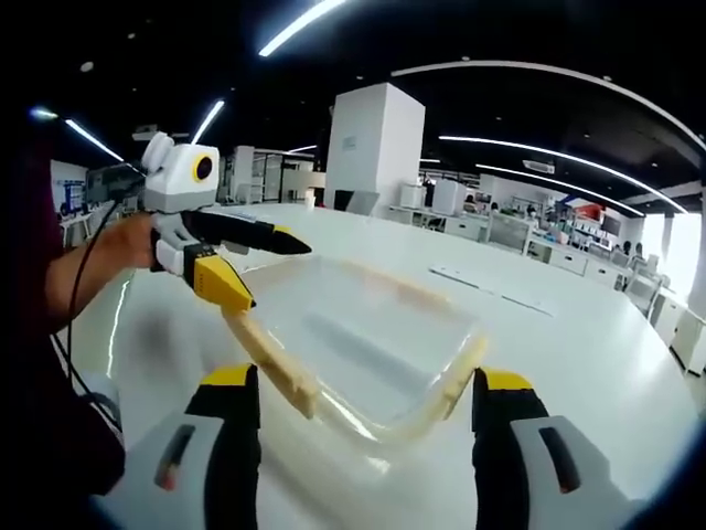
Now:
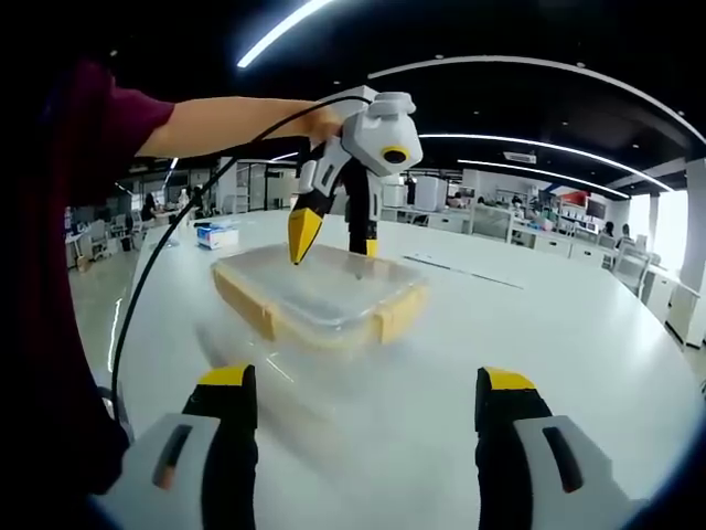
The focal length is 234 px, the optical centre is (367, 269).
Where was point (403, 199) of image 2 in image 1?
[420, 200]
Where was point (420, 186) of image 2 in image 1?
[439, 188]
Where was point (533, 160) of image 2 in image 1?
[551, 170]
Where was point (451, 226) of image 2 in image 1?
[468, 233]
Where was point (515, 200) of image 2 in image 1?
[530, 209]
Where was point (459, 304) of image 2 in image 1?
[493, 334]
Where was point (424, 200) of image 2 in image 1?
[442, 203]
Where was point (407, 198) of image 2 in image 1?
[425, 200]
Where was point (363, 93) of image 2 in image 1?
[386, 90]
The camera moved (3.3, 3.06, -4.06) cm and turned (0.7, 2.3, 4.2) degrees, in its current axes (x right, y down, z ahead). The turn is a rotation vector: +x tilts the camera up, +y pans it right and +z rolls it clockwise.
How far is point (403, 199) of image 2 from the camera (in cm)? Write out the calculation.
Match in image 1: (420, 200)
Lens distortion: small
Without the rotation = (420, 200) rotated by (-0.7, -2.3, -4.2) degrees = (405, 200)
Shift in x = 405 - 403 = 2 px, too small to triangulate
Depth by eye ≈ 299.3 cm
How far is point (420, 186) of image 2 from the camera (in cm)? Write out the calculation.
Match in image 1: (439, 188)
Lens distortion: small
Without the rotation = (439, 188) rotated by (-0.7, -2.3, -4.2) degrees = (423, 187)
Shift in x = 423 - 420 = 3 px, too small to triangulate
Depth by eye ≈ 263.5 cm
